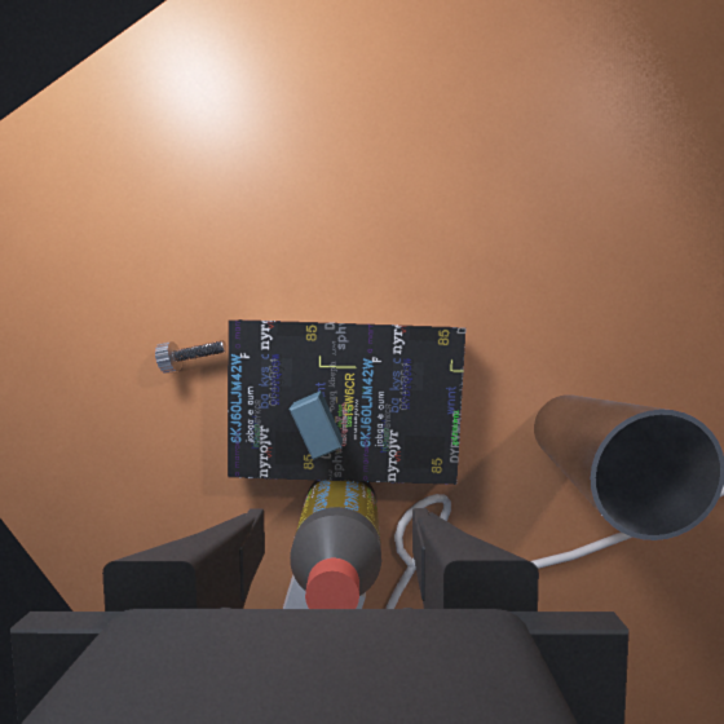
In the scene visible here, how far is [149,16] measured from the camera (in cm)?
32.3

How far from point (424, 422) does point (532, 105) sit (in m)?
0.25

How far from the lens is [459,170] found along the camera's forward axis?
1.101 ft

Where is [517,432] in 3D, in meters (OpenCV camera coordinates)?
(0.128, 0.058, 0.357)

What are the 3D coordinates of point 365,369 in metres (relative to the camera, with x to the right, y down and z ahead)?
(0.002, 0.005, 0.323)

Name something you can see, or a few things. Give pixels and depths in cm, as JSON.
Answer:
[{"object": "bottle", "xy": [336, 544], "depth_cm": 26.1}, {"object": "block", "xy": [317, 425], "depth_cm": 30.1}, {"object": "bolt", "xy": [176, 354], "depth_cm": 33.4}, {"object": "book", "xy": [363, 392], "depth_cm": 32.5}, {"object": "cup", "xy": [638, 463], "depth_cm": 30.7}]

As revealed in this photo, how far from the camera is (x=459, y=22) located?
32.5 centimetres

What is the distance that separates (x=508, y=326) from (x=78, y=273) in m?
0.34

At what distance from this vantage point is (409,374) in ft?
1.06

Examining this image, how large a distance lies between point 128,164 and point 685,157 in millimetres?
429

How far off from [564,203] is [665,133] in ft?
0.30

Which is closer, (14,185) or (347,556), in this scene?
(347,556)

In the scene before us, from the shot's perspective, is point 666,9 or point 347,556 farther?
point 666,9

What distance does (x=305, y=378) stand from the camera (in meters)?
0.32

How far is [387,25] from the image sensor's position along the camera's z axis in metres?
0.33

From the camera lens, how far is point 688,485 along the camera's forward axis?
0.873 ft

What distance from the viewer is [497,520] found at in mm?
365

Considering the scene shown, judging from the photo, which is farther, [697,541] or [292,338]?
[697,541]
